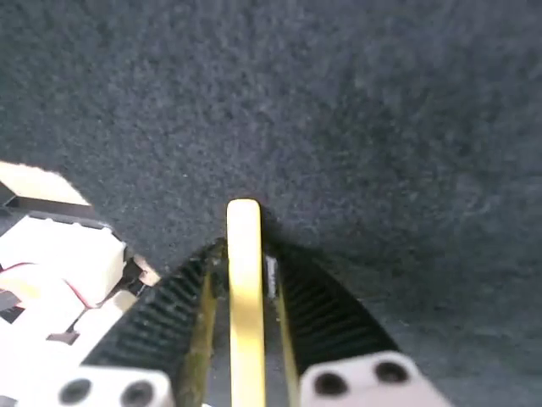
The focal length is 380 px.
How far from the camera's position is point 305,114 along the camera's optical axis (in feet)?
0.27

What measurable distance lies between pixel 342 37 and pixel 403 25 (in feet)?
0.03

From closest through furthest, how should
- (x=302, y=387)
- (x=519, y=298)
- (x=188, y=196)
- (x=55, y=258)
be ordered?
1. (x=302, y=387)
2. (x=519, y=298)
3. (x=188, y=196)
4. (x=55, y=258)

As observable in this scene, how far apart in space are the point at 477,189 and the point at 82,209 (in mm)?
141

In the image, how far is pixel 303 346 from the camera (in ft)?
0.28

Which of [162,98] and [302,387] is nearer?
[302,387]

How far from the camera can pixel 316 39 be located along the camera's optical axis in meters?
0.07

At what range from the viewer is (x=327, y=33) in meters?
0.07

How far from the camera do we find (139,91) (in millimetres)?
95

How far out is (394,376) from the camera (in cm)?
7.5

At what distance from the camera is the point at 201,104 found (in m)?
0.09

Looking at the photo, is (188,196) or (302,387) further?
(188,196)

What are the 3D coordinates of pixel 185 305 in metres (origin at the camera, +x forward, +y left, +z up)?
(0.098, 0.020, -0.027)

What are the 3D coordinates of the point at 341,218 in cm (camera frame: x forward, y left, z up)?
(9.9, -1.9, -0.5)

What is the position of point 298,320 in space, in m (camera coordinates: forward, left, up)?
(0.092, -0.008, -0.029)

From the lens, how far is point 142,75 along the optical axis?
9.1 cm

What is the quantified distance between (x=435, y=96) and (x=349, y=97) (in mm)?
16

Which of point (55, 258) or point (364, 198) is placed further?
point (55, 258)

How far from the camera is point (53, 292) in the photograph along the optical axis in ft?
0.53

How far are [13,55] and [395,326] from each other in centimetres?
13.3

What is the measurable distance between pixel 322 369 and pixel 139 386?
36mm

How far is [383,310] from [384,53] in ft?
0.26

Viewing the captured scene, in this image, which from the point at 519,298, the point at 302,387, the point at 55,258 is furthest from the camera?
the point at 55,258
